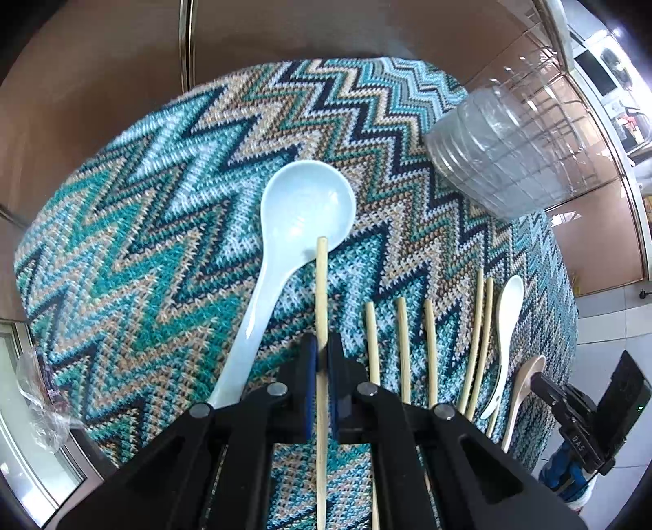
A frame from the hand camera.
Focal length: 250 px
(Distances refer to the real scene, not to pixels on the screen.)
How far is the spot at pixel <416, 255> away from the spot at pixel <498, 268>? -> 11.5 centimetres.
Please compute the straight-line distance between the spot at pixel <381, 350> and the spot at pixel <279, 232>. -> 8.9 centimetres.
How far does the spot at pixel <381, 350> lie from the point of view of this shot? -> 14.1 centimetres.
Next: the spot at pixel <279, 232> or the spot at pixel <334, 106>, which is closer to the camera? -> The spot at pixel <279, 232>.
Is the camera closer to the spot at pixel <316, 344> than to the spot at pixel <498, 268>? Answer yes or no. -> Yes.
Which one is farther, camera-wise: the spot at pixel <255, 170> or the spot at pixel <416, 255>? -> The spot at pixel <416, 255>.
